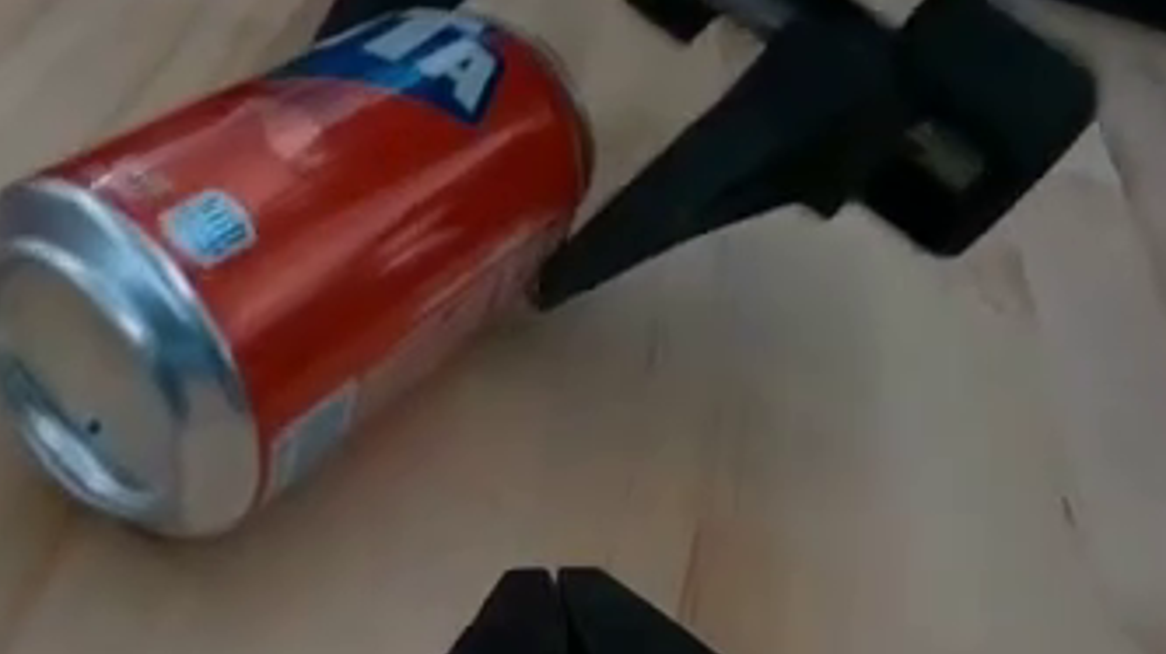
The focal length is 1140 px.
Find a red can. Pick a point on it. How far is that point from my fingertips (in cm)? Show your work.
Where the fingertips would meet: pixel (540, 625), depth ≈ 11.0 cm
Red can: pixel (236, 271), depth ≈ 16.9 cm
Ahead = object depth - fingertip depth = 16.9 - 11.0 = 5.9 cm
Right of the fingertips ≈ -4.0 cm
Down from the fingertips ≈ -4.2 cm
Distance = √(ahead² + right² + down²) = √(5.9² + (-4.0)² + (-4.2)²) = 8.3 cm
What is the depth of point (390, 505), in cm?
22.1
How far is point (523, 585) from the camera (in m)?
0.102
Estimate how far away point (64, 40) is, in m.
0.314
